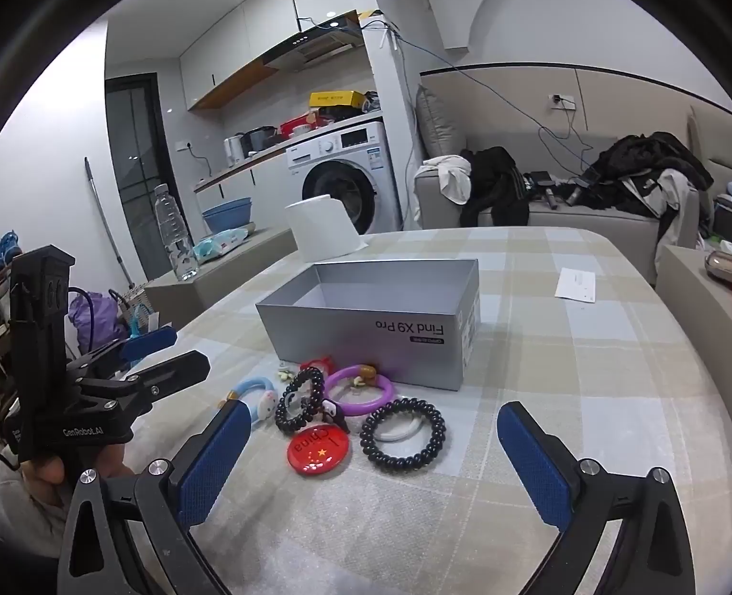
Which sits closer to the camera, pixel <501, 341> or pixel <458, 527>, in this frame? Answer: pixel <458, 527>
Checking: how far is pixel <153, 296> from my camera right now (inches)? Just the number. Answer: 25.5
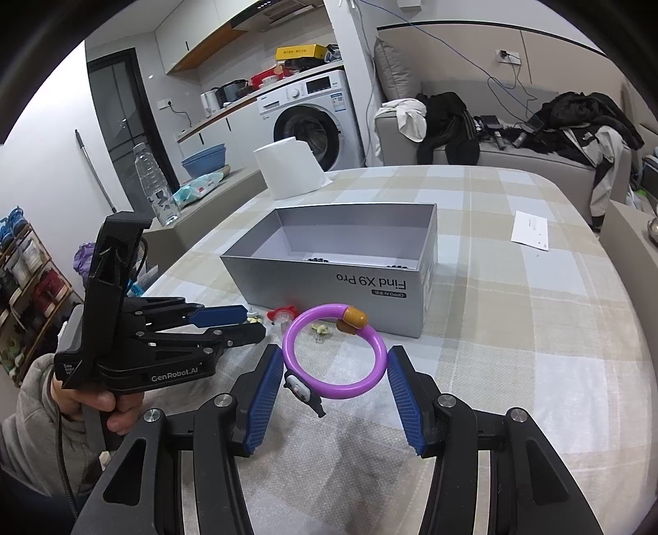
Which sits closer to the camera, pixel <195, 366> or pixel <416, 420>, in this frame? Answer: pixel <416, 420>
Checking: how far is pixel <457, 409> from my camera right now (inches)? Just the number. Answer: 2.7
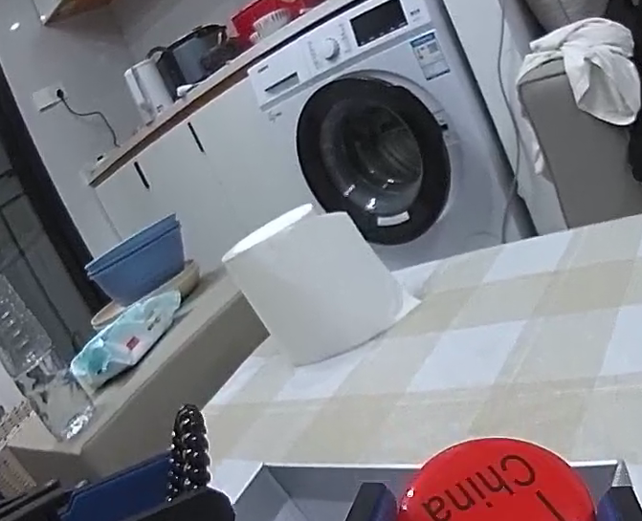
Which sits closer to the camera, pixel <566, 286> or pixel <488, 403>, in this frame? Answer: pixel <488, 403>
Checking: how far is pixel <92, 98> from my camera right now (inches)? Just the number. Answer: 98.2
